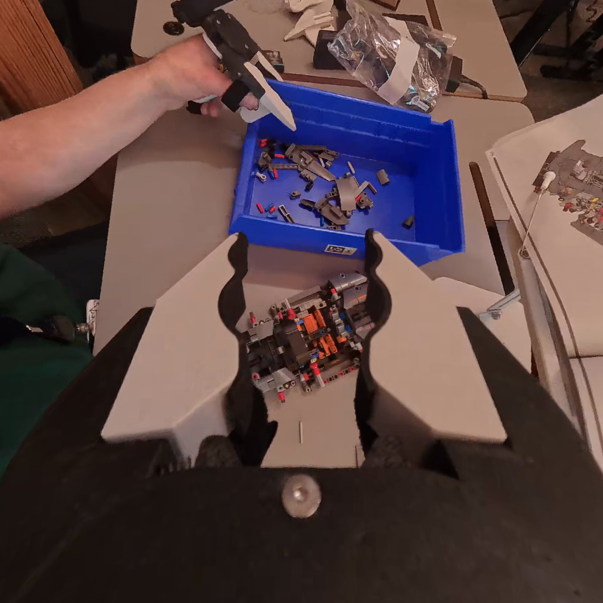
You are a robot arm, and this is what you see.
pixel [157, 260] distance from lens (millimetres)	441
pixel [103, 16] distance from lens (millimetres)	722
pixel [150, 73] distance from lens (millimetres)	376
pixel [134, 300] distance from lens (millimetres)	424
